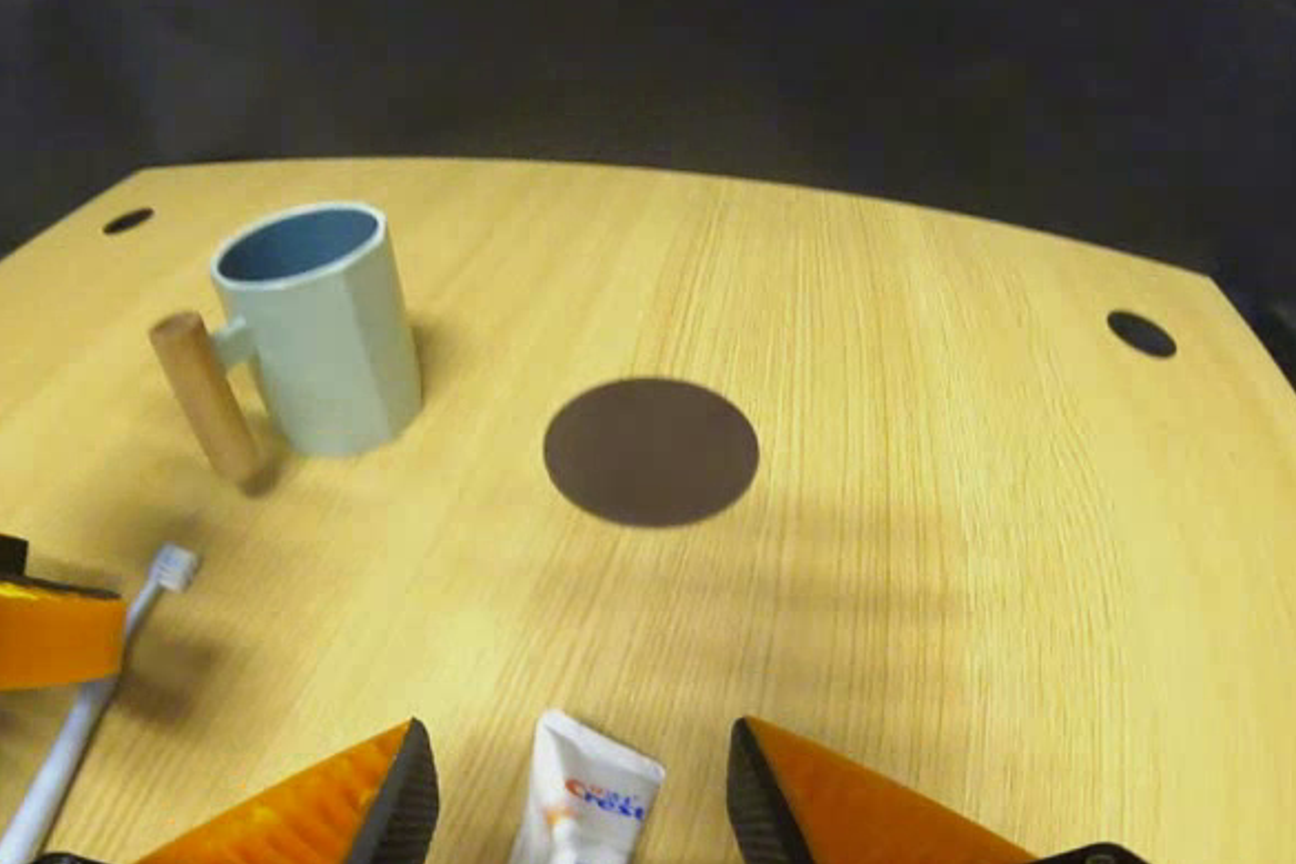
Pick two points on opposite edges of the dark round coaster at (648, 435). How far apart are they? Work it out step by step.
True span ≈ 8.6 cm
Edges: (546, 453), (756, 453)
Apparent span = 756 - 546 = 210 px
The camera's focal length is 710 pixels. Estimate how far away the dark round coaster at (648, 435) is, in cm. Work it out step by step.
Depth = focal length · true span / apparent span = 710 · 8.6 / 210 = 29.1 cm
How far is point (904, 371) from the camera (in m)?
0.318
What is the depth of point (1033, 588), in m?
0.222
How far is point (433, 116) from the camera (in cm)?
51.1
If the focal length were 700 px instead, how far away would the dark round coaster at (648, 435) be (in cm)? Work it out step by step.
Depth = focal length · true span / apparent span = 700 · 8.6 / 210 = 28.7 cm
